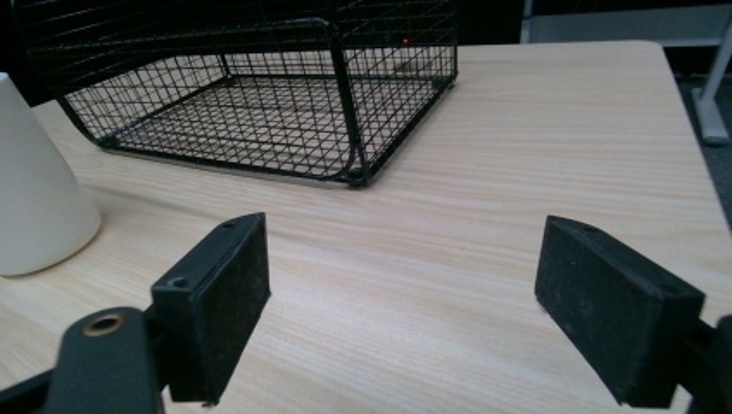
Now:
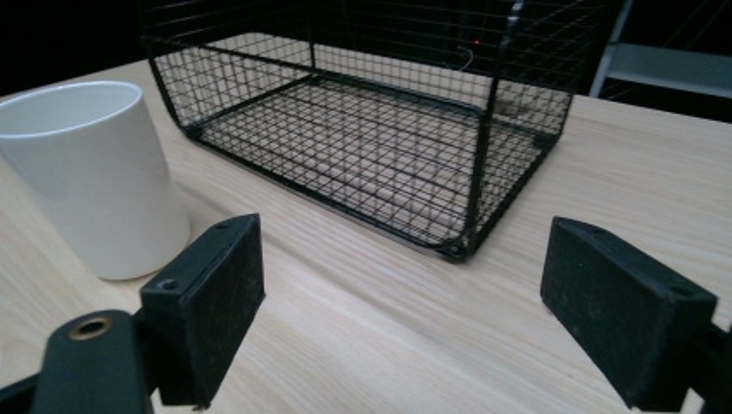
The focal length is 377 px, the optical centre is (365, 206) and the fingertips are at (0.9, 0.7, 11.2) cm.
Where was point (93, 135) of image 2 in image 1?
out of view
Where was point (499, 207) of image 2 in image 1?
[397, 138]
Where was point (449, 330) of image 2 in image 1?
[352, 239]
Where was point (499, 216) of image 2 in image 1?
[397, 145]
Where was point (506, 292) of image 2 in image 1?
[406, 200]
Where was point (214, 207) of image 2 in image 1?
[129, 197]
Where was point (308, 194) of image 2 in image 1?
[218, 165]
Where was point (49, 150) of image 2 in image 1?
out of view
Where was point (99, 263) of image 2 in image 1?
[4, 261]
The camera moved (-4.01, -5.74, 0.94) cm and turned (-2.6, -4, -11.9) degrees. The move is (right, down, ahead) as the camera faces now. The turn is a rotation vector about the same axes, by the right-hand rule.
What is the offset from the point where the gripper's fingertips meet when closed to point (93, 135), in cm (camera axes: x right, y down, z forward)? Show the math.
In image 1: out of view, so can't triangulate
Depth ≈ 17.7 cm
Right of the camera = (x − centre x) × depth ÷ focal length = (93 − 365) × 17.7 ÷ 377 = -12.8 cm
Down from the camera = (y − centre y) × depth ÷ focal length = (135 − 206) × 17.7 ÷ 377 = -3.3 cm
From the fingertips = (right, down, depth) − fingertips = (-12.8, -3.3, 17.7) − (0.9, 0.7, 11.2) = (-13.7, -4.0, 6.5) cm
Is that point where the fingertips would close? no
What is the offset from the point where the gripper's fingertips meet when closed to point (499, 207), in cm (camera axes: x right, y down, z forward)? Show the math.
In image 1: (397, 138)
Lens distortion: small
Corrected for the turn = (397, 138) rotated by (2.6, 4, 11.9) degrees = (439, 131)
Shift in y = 131 − 207 = -76 px
Pixels from centre = 131 − 206 = -75 px
Depth = (focal length × move down − pixels from centre × move ahead) ÷ shift = (377 × (-5.74) − (-75) × 0.94) ÷ (-76) = (-2163.98 − (-70.5)) ÷ (-76) = -2093.48 ÷ (-76) = 27.5 cm
Right of the camera = (x − centre x) × depth ÷ focal length = (499 − 365) × 27.5 ÷ 377 = 9.8 cm
Down from the camera = (y − centre y) × depth ÷ focal length = (207 − 206) × 27.5 ÷ 377 = 0.1 cm
From the fingertips = (right, down, depth) − fingertips = (9.8, 0.1, 27.5) − (0.9, 0.7, 11.2) = (8.9, -0.6, 16.3) cm
Is that point where the fingertips would close? no
